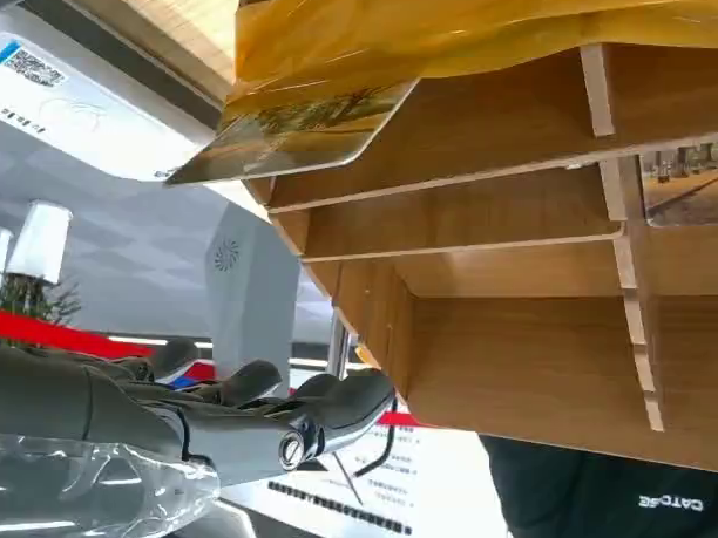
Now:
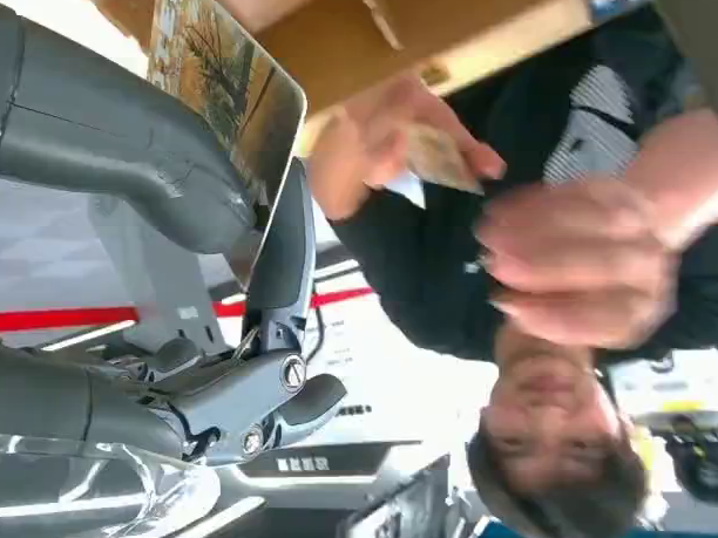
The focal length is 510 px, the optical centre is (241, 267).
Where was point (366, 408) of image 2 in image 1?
[406, 529]
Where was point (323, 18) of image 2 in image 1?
[559, 323]
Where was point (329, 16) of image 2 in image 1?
[568, 326]
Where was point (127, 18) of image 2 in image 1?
[331, 269]
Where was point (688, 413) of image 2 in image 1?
out of view
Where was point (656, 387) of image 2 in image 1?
out of view
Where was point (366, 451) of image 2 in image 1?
out of view
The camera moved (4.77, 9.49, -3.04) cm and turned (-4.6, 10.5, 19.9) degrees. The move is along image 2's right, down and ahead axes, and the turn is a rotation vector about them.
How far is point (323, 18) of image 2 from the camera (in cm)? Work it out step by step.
Same point in image 1: (559, 323)
Lens distortion: small
With the camera's turn undone = (559, 323) rotated by (4.6, -10.5, -19.9) degrees = (437, 193)
Disparity in y = 193 - 18 = 175 px
Pixels from centre = 193 - 267 = -74 px
Depth = (focal length * move down - pixels from centre * move ahead) / disparity = (510 * 9.49 - (-74) * (-3.04)) / 175 = (4839.9 - 224.96) / 175 = 4614.94 / 175 = 26.4 cm
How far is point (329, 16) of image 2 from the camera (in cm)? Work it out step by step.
Same point in image 1: (568, 326)
Lens distortion: small
With the camera's turn undone = (568, 326) rotated by (4.6, -10.5, -19.9) degrees = (445, 193)
Disparity in y = 193 - 16 = 177 px
Pixels from centre = 193 - 267 = -74 px
Depth = (focal length * move down - pixels from centre * move ahead) / disparity = (510 * 9.49 - (-74) * (-3.04)) / 177 = (4839.9 - 224.96) / 177 = 4614.94 / 177 = 26.1 cm
